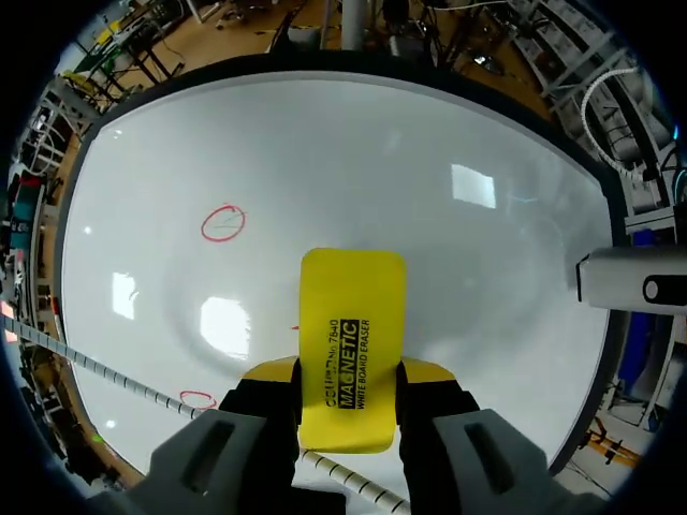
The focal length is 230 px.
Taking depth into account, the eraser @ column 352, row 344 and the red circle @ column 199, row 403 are 6.5 inches apart.
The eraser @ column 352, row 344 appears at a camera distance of 3.6 inches.
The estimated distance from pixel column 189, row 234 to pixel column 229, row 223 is 1.5 inches.
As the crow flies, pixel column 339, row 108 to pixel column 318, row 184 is 2.9 inches.
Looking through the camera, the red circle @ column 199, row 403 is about 5.3 inches away.
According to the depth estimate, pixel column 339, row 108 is 6.1 inches from the camera.
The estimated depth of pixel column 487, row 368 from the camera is 5.8 inches.
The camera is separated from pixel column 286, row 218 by 5.8 inches.
